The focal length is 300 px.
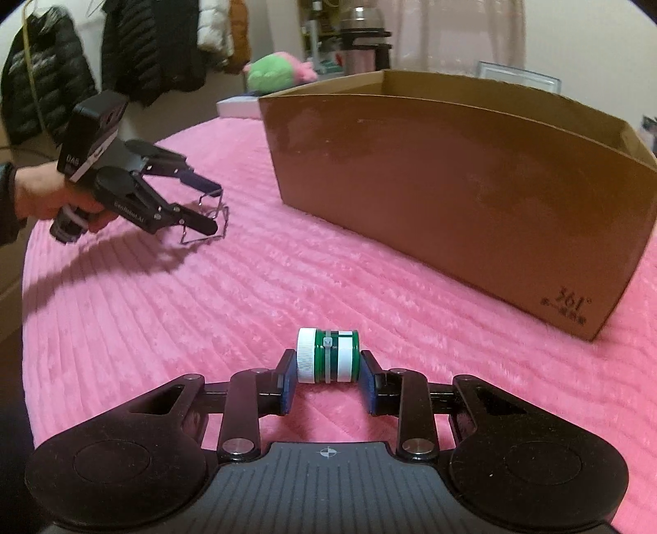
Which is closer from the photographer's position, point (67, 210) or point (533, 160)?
point (533, 160)

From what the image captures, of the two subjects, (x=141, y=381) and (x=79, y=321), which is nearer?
(x=141, y=381)

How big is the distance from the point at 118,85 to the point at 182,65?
365 mm

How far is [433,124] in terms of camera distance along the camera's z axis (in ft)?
0.51

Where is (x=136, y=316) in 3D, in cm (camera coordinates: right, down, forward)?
(-15.8, 2.7, 21.9)

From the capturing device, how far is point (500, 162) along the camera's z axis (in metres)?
0.14

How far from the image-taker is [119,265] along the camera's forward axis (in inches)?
11.12

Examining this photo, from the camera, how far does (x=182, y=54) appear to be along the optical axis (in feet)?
2.85

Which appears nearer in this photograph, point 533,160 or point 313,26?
point 533,160

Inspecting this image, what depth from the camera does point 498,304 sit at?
0.19 metres

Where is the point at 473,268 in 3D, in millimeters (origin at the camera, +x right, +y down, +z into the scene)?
(102, -11, 198)

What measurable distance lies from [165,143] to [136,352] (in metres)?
0.73

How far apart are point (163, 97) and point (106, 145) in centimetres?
138.7

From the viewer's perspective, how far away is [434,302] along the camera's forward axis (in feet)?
0.66

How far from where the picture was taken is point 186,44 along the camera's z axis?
2.798 ft

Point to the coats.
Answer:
(106, 54)

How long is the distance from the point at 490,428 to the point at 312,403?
11.5cm

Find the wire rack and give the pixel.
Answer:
[225,223]

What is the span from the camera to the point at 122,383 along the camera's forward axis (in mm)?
167
